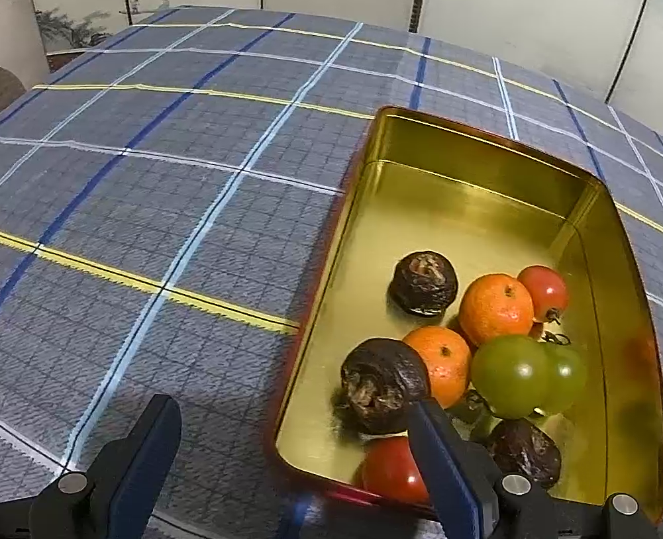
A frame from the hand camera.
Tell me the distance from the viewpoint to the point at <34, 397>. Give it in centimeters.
15.5 centimeters
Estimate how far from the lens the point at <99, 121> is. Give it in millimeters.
311 millimeters
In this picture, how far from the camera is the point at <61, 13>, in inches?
42.0 inches
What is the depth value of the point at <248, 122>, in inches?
12.5 inches
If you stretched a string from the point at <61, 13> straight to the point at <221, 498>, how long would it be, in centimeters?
172.0 centimeters
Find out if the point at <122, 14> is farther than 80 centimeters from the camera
yes
